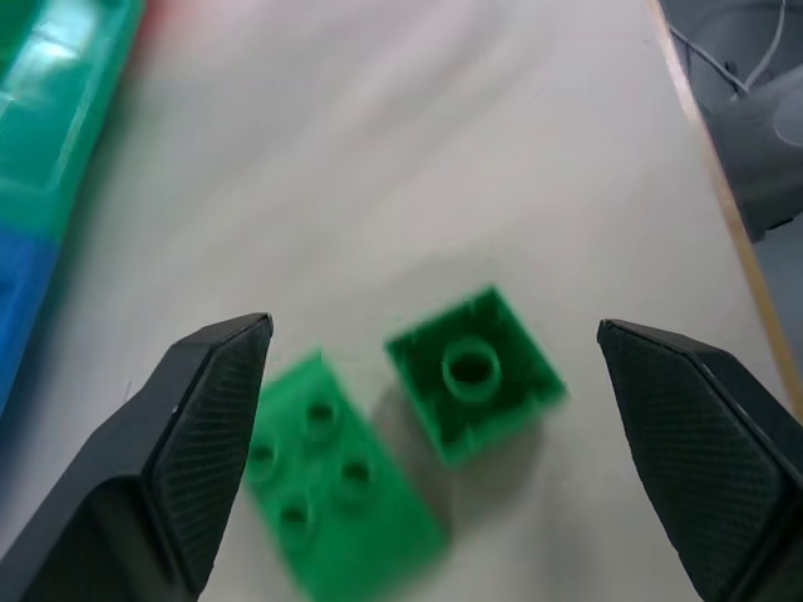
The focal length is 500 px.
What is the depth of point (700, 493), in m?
0.070
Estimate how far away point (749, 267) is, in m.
0.130
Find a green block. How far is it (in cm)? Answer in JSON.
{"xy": [349, 523], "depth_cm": 11.0}
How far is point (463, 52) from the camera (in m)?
0.192
